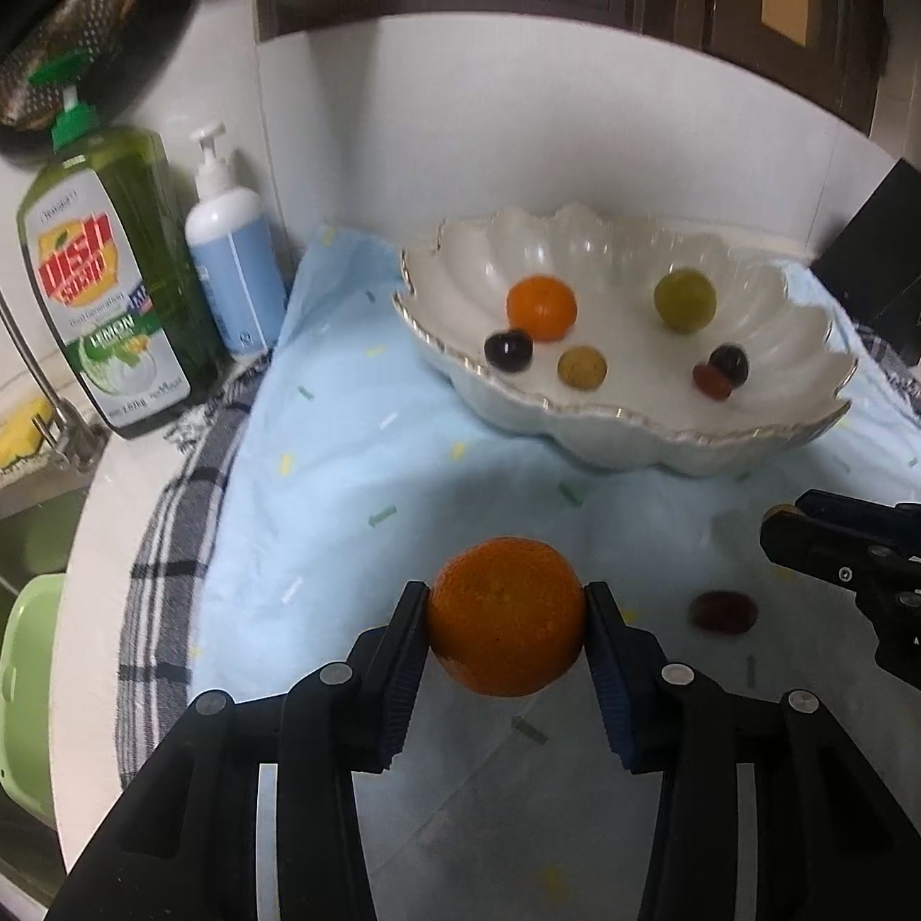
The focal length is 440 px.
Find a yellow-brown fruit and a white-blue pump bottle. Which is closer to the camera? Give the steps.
Yellow-brown fruit: pixel (582, 365), depth ≈ 23.6 cm
White-blue pump bottle: pixel (232, 246), depth ≈ 20.9 cm
Comparison: 20.9 < 23.6
Closer: white-blue pump bottle
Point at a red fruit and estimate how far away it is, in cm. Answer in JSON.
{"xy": [710, 382], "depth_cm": 24.6}
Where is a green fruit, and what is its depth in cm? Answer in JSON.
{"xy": [684, 300], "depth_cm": 27.5}
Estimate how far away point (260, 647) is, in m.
0.153
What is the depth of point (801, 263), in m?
0.406
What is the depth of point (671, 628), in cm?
16.7
